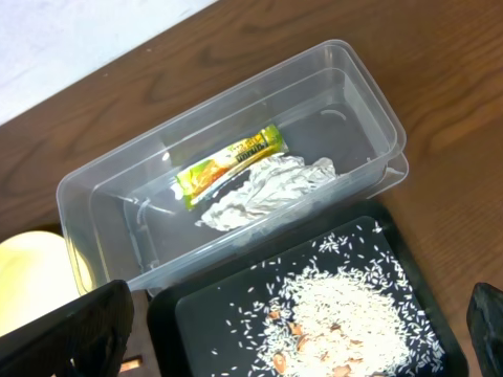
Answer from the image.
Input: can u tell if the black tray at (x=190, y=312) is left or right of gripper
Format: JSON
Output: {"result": "left"}
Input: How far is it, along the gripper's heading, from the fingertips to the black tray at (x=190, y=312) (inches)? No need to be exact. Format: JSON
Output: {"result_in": 8}
